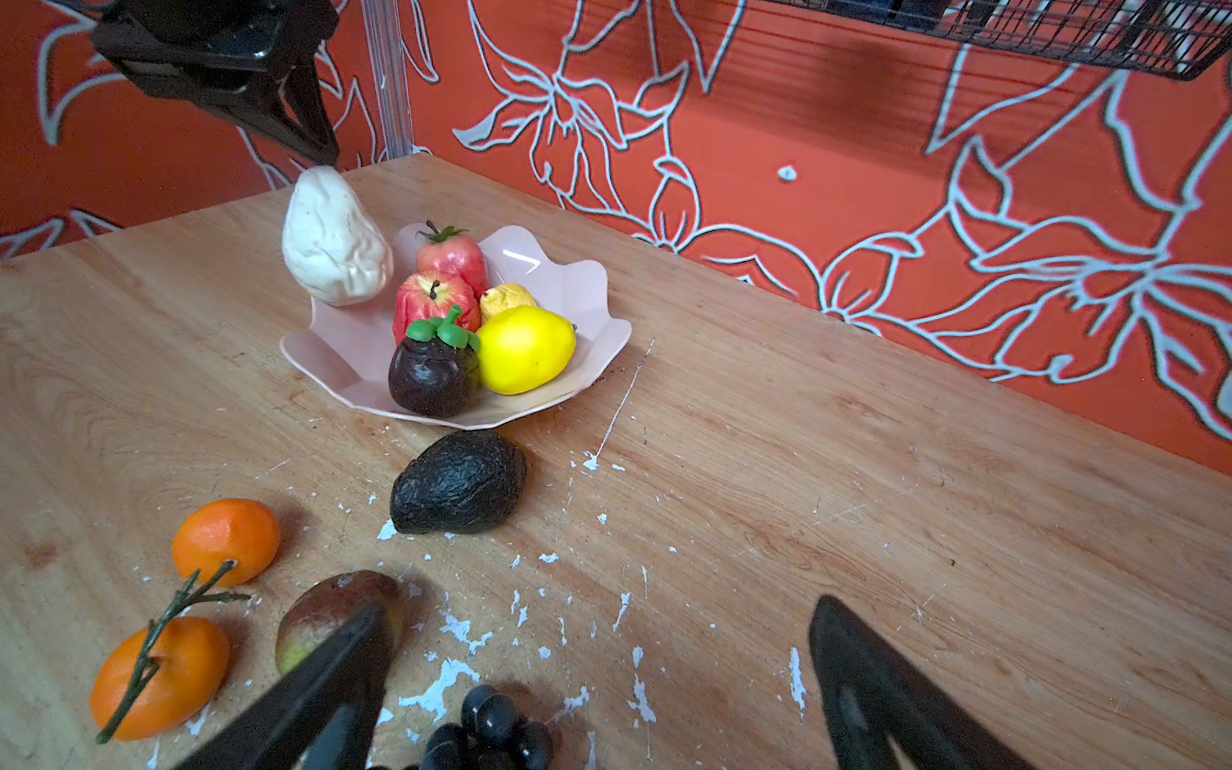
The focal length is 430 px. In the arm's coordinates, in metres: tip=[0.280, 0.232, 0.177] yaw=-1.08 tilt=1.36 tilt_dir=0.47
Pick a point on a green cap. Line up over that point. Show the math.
Green cap: pixel (432, 372)
Going straight down, the gripper lands: below the picture
Offset right in the picture ≈ -0.106 m
Offset up in the picture ≈ 0.181 m
Picture right, in the arm's axes = (cos(yaw), sin(yaw)) = (cos(-1.08), sin(-1.08)) = (0.471, -0.882)
Picture up, in the arm's axes = (-sin(yaw), cos(yaw)) = (0.882, 0.471)
Move = offset right × picture right + offset up × picture up = -0.106 × (0.471, -0.882) + 0.181 × (0.882, 0.471) = (0.110, 0.179) m
New position = tip + move = (0.280, 0.232) + (0.110, 0.179) = (0.390, 0.411) m
Length of the move = √(0.110² + 0.179²) = 0.210 m
Lined up to begin with (within 0.02 m)? 0.210 ≥ 0.02, so no
